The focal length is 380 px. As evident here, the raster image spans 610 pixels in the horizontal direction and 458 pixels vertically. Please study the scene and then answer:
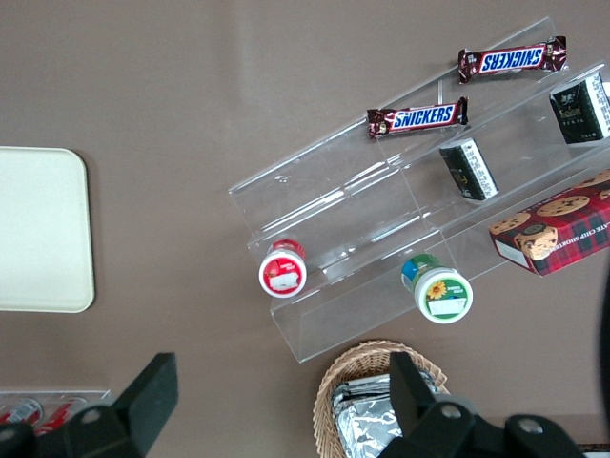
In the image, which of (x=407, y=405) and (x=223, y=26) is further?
(x=223, y=26)

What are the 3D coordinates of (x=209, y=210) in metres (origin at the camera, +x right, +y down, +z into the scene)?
(-0.153, -0.024, 0.569)

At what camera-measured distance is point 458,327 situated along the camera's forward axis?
601 millimetres

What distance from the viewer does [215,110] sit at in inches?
21.43

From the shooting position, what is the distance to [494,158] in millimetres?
555

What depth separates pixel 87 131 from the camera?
550 mm

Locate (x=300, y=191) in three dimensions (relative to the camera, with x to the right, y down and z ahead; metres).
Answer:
(-0.015, -0.052, 0.562)

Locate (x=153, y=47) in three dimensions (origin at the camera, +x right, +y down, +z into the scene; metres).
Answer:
(-0.218, -0.249, 0.530)

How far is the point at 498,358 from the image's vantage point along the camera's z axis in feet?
2.00

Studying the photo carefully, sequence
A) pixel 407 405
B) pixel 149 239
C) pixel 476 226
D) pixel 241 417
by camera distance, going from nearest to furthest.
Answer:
pixel 407 405 < pixel 476 226 < pixel 149 239 < pixel 241 417

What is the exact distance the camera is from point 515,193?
544 mm

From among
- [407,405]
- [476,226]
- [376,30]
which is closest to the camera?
[407,405]

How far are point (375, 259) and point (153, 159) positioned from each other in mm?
354

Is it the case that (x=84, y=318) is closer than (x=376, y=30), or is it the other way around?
(x=376, y=30)

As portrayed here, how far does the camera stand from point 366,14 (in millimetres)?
524

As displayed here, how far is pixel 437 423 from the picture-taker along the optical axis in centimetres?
9.5

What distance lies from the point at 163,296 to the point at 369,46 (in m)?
0.48

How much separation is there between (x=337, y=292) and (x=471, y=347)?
0.24 meters

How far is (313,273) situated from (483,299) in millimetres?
270

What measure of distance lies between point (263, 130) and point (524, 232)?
0.36 metres

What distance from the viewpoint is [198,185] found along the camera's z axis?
0.56 meters

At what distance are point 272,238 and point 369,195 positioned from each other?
0.519 feet

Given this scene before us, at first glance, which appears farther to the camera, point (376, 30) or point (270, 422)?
point (270, 422)
